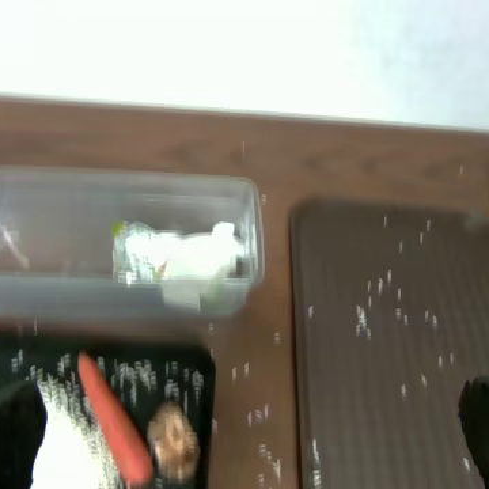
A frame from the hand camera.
Input: fingertips to the carrot, forward component along the tool axis only?
[A] 20.3 centimetres
[B] 42.0 centimetres
Output: [A]
Input: In the eye-in-hand camera, how far vertically is the carrot from the gripper's approach line?
[A] down: 26.6 centimetres
[B] up: 26.6 centimetres
Output: [A]
Input: Should the hand be moved left or right to match up with the carrot?
[A] left
[B] right
Output: [A]
